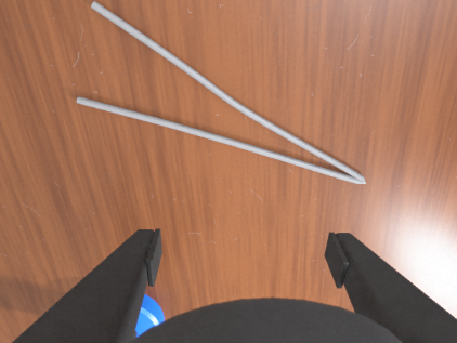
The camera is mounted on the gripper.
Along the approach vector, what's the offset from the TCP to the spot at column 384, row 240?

In the gripper's forward direction, the gap from the tips to the spot at column 384, row 240 measures 16.1 cm.

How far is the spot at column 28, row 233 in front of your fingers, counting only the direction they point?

The axial distance from the jaws to the spot at column 28, row 233 is 16.0 cm.

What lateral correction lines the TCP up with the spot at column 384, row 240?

The arm's lateral step to align the jaws with the spot at column 384, row 240 is 15.0 cm right.

